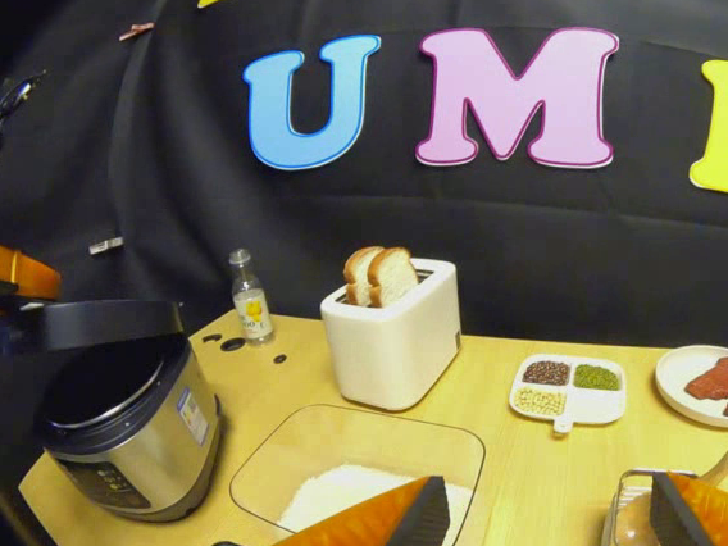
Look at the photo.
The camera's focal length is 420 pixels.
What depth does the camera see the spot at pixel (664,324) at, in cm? around 62.6 cm
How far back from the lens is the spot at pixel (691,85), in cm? around 48.8 cm
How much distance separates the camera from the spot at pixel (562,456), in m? around 0.372 m
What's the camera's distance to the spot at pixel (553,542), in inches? around 10.5 in
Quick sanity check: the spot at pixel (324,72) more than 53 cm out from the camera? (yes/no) yes
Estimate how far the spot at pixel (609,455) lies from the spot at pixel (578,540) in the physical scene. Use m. around 0.136 m
